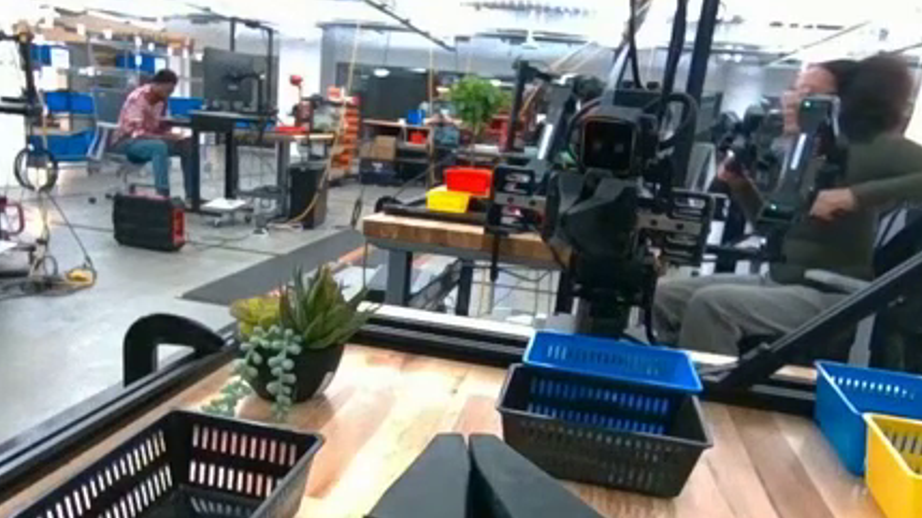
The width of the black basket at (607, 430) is 143 millimetres.
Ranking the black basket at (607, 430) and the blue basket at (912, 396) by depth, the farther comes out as the blue basket.
